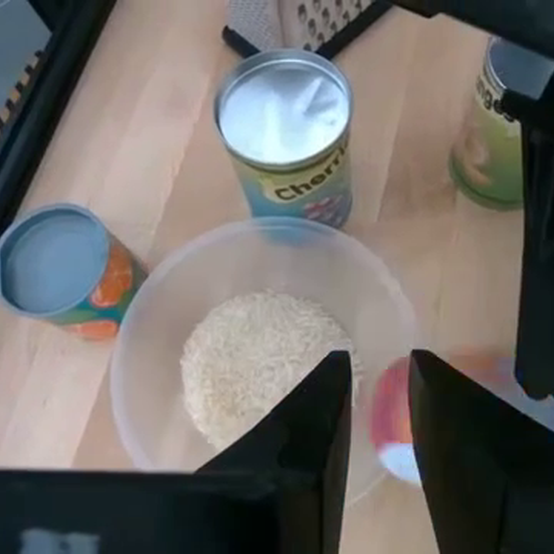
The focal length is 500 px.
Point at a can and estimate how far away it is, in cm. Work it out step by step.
Pixel: (283, 106)
Endpoints: (283, 50), (283, 214)
Span in the image = 214 - 50 = 164 px
Real span ≈ 8.3 cm
Distance = focal length × real span / span in the image = 500 × 8.3 / 164 = 25.3 cm
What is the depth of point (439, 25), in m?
0.377
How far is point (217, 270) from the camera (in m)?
0.299
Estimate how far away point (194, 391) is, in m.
0.280
